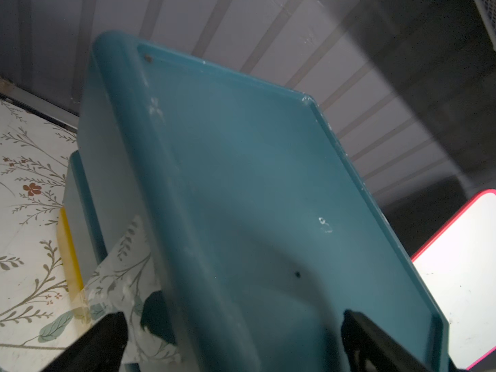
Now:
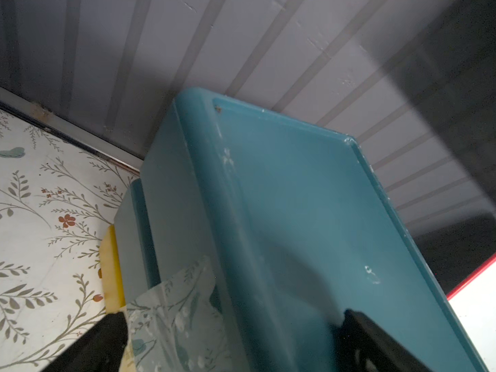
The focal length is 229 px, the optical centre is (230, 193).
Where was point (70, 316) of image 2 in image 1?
[38, 280]
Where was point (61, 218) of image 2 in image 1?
[26, 187]
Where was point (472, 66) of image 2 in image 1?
[426, 20]
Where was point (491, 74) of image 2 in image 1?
[444, 29]
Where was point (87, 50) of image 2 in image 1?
[43, 11]
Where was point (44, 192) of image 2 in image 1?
[6, 160]
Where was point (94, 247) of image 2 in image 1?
hidden
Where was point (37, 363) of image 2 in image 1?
[3, 324]
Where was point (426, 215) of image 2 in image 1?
[396, 181]
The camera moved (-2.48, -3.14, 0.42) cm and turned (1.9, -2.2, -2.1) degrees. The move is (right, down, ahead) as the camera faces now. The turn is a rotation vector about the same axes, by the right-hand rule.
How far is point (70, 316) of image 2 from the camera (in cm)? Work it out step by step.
Match in image 1: (38, 280)
Lens distortion: small, but non-square pixels can throw off triangulation
Estimated depth ≈ 21.3 cm
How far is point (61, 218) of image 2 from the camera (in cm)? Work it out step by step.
Match in image 1: (26, 187)
Lens distortion: small
Corrected for the turn = (26, 187) rotated by (-1.9, 2.2, 2.1) degrees = (42, 188)
Shift in y = 188 - 218 = -30 px
Pixels from centre = 188 - 193 = -5 px
Depth = (focal length × move down - pixels from centre × move ahead) / shift = (229 × (-3.14) - (-5) × 0.42) / (-30) = (-719.06 - (-2.1)) / (-30) = -716.96 / (-30) = 23.9 cm
